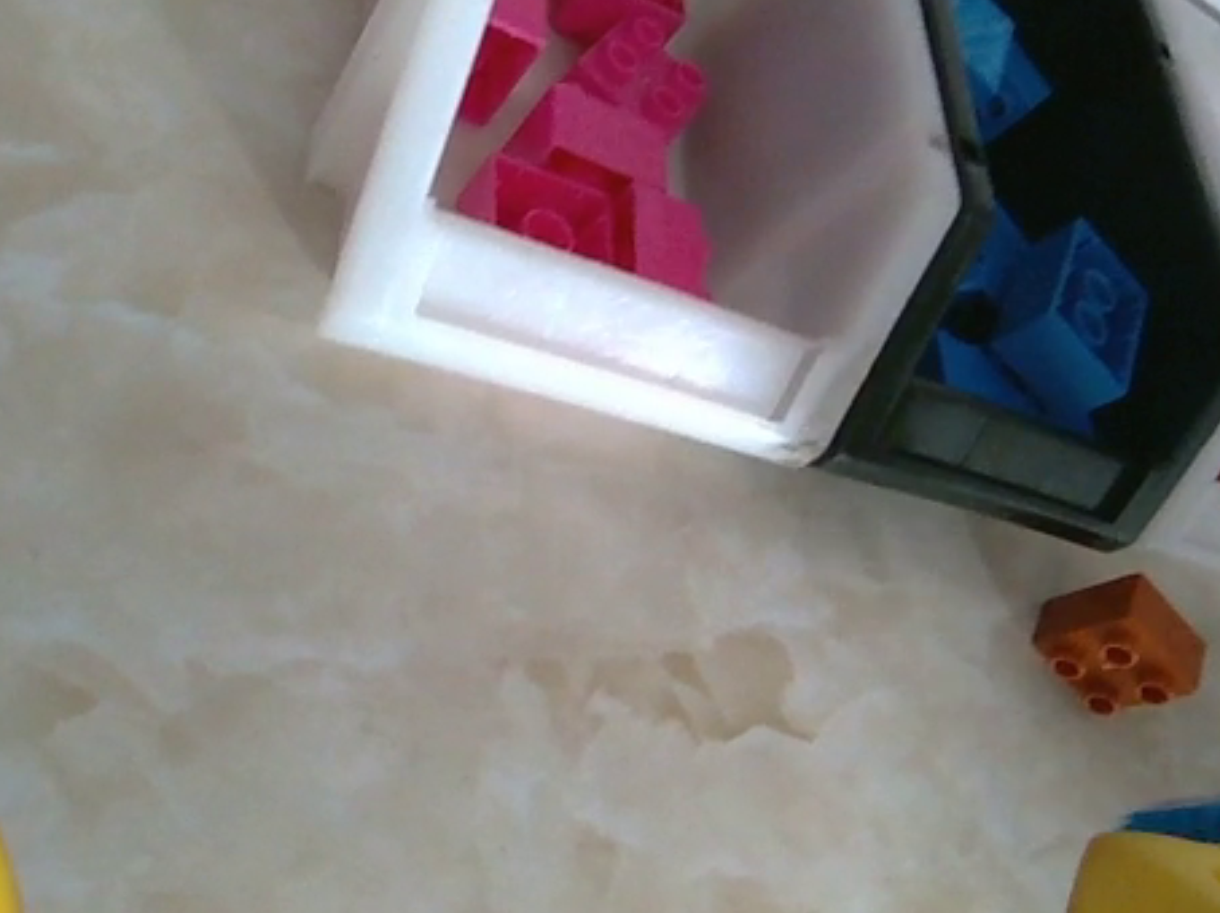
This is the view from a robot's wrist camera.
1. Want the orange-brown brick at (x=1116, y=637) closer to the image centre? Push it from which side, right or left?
Right.
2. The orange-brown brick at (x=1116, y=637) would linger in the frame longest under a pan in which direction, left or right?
Right.
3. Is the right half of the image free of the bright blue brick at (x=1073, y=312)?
No.
